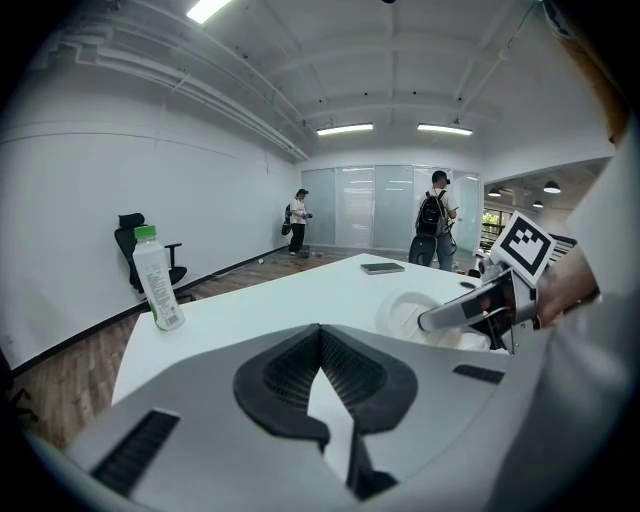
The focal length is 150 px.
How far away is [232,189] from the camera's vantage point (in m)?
2.440

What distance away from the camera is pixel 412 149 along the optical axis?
3.218m

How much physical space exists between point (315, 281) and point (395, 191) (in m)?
4.268

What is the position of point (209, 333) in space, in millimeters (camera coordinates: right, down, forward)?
(-190, 140, 212)

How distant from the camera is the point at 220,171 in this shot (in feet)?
6.961

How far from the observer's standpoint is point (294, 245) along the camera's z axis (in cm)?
362.2

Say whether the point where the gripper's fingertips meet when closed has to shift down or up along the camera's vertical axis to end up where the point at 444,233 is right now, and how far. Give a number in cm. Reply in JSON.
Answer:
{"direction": "up", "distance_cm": 28.5}

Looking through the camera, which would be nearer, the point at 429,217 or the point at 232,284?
the point at 429,217

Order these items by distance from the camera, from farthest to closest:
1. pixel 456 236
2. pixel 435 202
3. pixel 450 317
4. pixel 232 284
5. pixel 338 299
pixel 456 236 → pixel 232 284 → pixel 435 202 → pixel 338 299 → pixel 450 317

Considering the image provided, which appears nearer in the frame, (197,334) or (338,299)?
(197,334)

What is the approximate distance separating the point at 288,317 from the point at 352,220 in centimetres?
429.3

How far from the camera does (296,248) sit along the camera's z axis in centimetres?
366.4

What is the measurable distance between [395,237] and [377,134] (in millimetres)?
2977

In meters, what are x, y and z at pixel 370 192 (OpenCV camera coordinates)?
(1.459, -1.708, 3.919)

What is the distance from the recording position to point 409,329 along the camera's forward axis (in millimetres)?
155

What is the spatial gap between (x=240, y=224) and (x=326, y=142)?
3.473 meters

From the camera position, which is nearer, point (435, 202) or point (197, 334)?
point (197, 334)

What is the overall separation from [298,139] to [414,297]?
5.049 metres

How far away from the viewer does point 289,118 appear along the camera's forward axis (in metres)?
2.806

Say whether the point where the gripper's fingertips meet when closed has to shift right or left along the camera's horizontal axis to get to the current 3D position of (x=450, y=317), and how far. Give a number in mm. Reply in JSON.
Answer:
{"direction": "right", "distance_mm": 131}

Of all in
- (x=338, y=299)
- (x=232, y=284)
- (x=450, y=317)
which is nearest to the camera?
(x=450, y=317)

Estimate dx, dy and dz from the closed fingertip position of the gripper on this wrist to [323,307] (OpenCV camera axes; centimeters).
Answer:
(0.3, 6.3, 20.4)

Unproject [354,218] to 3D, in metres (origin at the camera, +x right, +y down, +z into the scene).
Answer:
(1.054, -1.022, 4.257)

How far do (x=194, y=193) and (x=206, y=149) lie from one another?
76.3 cm

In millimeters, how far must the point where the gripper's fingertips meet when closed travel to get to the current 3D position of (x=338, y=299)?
244

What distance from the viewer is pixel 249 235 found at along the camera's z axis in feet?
9.867

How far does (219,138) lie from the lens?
1929mm
